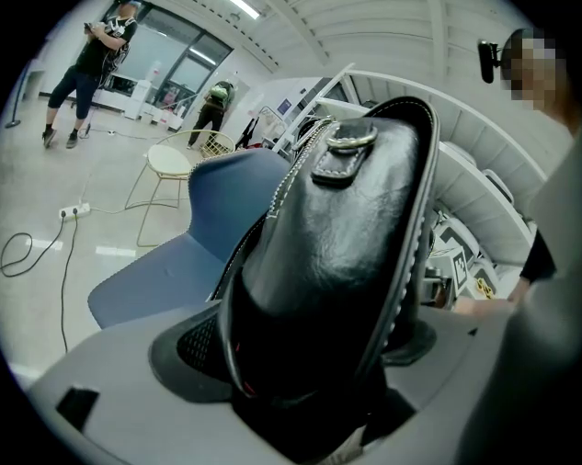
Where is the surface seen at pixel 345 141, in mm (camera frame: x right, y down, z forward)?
(39, -67, 86)

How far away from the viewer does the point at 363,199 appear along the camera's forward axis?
7.3 centimetres

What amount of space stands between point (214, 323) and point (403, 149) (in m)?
0.182

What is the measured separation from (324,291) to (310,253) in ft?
0.075

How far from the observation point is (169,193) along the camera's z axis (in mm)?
1081

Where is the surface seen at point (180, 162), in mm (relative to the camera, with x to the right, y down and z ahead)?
(-696, -442, 688)

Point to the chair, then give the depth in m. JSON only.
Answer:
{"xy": [183, 245], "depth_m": 0.401}

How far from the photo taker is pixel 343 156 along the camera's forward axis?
86mm

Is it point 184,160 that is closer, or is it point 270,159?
point 270,159

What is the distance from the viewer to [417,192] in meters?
0.062

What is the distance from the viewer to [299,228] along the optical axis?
0.088m

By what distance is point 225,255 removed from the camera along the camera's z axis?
1.496 feet

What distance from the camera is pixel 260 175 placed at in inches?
15.57

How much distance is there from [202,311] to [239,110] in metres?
4.343

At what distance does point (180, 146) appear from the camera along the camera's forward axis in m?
2.237

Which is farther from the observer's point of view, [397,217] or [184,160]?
[184,160]

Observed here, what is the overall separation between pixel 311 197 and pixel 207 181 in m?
0.394

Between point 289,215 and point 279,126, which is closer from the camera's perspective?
point 289,215
